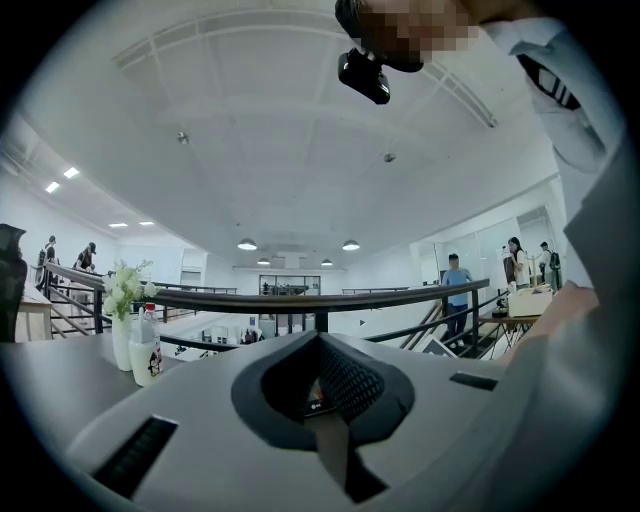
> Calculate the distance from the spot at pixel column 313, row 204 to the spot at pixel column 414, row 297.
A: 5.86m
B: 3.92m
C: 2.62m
B: 3.92m
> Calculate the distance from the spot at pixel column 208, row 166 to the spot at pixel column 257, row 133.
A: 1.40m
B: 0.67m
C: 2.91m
A: 1.40m
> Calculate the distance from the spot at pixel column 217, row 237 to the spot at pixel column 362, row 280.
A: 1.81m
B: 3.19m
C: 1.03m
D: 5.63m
D: 5.63m
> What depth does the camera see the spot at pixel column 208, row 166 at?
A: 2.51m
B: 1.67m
A: 2.51m
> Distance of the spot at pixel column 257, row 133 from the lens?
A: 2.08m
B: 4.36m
A: 2.08m
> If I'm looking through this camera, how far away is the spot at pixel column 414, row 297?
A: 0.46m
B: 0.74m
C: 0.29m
B: 0.74m
